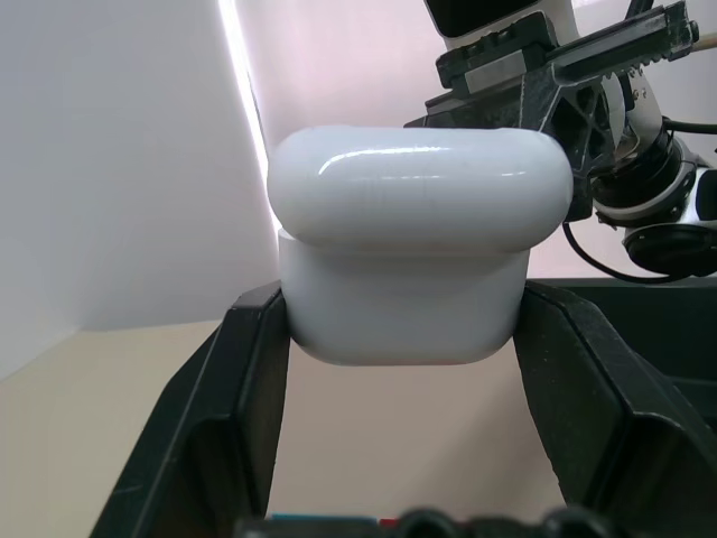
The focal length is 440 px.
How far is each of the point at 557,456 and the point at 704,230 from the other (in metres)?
0.267

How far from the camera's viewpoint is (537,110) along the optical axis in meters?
0.106

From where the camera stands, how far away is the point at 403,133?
7.0 cm

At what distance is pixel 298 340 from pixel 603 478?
0.057 metres

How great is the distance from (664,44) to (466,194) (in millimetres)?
78

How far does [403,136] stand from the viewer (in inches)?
2.75

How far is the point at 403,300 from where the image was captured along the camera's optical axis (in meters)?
0.085

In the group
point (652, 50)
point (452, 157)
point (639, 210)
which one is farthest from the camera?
point (639, 210)

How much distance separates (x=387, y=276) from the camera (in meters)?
0.082

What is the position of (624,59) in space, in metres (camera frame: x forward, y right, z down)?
(0.108, 0.066, -0.052)

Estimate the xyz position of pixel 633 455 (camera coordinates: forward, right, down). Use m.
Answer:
(0.060, 0.038, 0.026)

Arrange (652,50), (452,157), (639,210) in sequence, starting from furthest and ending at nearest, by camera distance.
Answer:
1. (639,210)
2. (652,50)
3. (452,157)

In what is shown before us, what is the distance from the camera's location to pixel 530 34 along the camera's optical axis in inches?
4.89

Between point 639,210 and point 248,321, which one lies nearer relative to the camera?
point 248,321

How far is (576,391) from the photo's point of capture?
0.223 ft

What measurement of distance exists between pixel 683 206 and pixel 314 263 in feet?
0.933

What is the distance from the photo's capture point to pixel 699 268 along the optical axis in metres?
0.279

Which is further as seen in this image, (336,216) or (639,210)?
(639,210)

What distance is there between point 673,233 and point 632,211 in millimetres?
28

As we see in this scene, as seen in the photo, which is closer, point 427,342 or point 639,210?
point 427,342

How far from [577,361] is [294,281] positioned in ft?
0.165

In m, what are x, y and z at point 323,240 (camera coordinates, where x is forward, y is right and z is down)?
(0.073, -0.006, -0.005)

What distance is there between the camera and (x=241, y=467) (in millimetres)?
63
